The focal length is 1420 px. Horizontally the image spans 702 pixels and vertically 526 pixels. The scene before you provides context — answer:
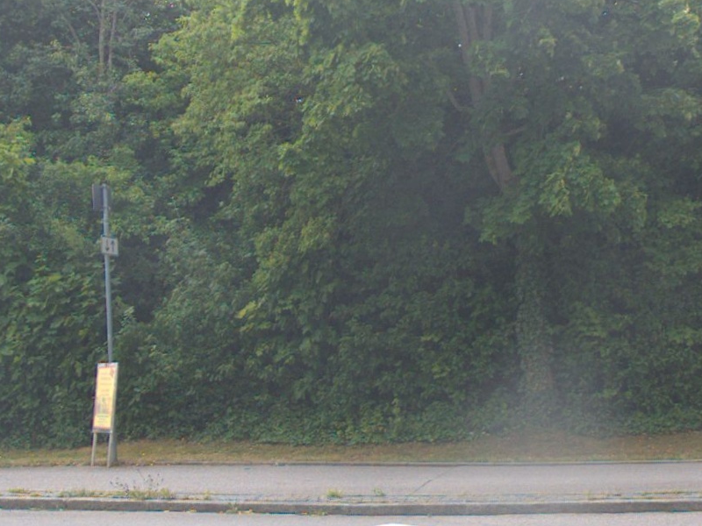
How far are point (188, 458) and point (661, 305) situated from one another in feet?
20.2

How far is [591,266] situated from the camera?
1763 cm

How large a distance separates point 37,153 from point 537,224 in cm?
950

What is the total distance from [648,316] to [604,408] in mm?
1239

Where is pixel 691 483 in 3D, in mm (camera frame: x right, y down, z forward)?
(3264, 2010, 13395)

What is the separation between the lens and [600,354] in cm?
1767

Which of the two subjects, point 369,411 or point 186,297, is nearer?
point 369,411

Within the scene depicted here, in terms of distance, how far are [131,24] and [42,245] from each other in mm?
4821

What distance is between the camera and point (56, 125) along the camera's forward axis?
23209 mm

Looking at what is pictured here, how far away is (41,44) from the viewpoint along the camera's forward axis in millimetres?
24520

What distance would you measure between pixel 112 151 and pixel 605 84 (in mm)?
9001

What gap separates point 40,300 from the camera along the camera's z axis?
1959 cm

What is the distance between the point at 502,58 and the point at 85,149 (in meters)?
9.04

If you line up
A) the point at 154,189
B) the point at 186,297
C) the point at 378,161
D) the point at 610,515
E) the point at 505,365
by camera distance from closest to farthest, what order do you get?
the point at 610,515 → the point at 378,161 → the point at 505,365 → the point at 186,297 → the point at 154,189

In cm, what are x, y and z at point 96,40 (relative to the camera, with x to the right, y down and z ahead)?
(-415, -345, 2346)

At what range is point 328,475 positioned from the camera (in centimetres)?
1498

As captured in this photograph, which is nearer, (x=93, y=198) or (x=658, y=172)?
(x=658, y=172)

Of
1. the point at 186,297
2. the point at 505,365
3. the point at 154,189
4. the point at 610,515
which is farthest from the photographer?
the point at 154,189

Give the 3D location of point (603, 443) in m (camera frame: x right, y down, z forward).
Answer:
(3.03, 2.07, 16.91)

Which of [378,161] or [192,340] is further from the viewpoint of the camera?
[192,340]

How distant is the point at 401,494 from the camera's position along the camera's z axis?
13.3 metres

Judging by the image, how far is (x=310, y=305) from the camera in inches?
715

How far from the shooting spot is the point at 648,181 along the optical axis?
58.3ft
